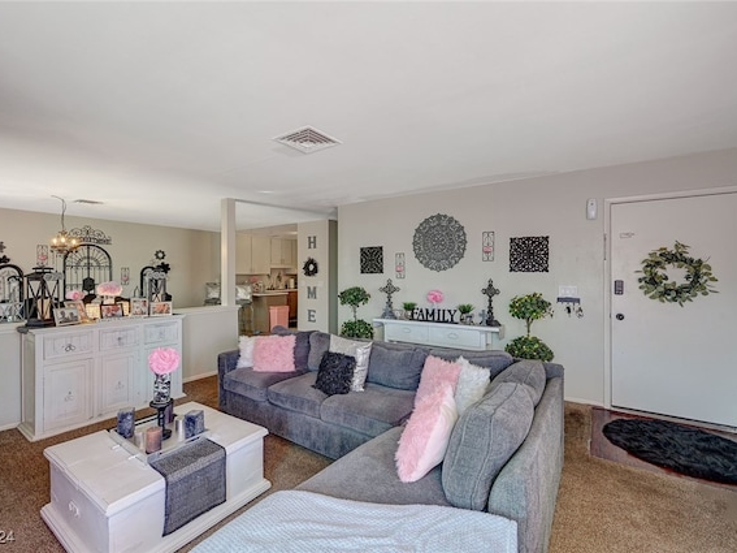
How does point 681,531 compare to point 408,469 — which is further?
point 681,531

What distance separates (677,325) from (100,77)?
4.77 m

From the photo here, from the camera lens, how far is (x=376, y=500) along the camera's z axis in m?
1.43

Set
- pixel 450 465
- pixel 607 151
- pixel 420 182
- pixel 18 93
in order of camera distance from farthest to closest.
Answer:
pixel 420 182 → pixel 607 151 → pixel 18 93 → pixel 450 465

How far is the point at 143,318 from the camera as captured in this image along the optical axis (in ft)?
12.1

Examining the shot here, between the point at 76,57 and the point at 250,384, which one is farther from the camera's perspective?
the point at 250,384

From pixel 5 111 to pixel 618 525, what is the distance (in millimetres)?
4322

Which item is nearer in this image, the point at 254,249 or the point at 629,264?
the point at 629,264

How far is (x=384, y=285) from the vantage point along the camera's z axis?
5.03 metres

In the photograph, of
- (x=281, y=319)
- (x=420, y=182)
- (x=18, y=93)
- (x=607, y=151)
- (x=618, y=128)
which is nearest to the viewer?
(x=18, y=93)

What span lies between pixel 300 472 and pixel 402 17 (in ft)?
8.72

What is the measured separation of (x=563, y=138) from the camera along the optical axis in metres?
2.79

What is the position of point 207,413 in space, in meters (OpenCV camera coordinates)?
(-1.11, 0.94, 2.39)

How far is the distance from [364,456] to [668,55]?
2446 mm

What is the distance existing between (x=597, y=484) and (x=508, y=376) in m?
0.98

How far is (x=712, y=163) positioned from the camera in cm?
319

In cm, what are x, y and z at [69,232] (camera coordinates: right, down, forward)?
(-552, -81, 632)

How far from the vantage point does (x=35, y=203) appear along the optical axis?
5148 millimetres

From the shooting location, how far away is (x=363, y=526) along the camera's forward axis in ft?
3.97

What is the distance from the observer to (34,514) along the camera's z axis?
6.39ft

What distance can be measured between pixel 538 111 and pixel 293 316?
7.93 m

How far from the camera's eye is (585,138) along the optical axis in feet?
9.19

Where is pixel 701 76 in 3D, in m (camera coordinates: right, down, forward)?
(1.76, -1.06, 1.94)
